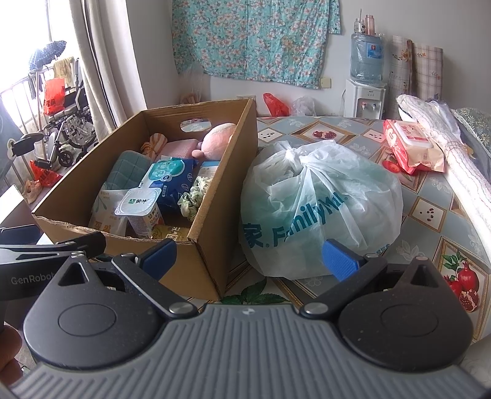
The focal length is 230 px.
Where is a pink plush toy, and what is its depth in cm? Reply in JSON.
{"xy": [216, 141], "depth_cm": 42.7}
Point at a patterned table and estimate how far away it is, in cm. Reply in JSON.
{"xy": [430, 214], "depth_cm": 31.8}
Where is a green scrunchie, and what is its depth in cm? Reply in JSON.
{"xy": [192, 196], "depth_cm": 32.8}
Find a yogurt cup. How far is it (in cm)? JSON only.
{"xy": [140, 202], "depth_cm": 30.3}
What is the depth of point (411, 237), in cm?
29.3
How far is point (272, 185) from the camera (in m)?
0.277
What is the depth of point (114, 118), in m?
1.403
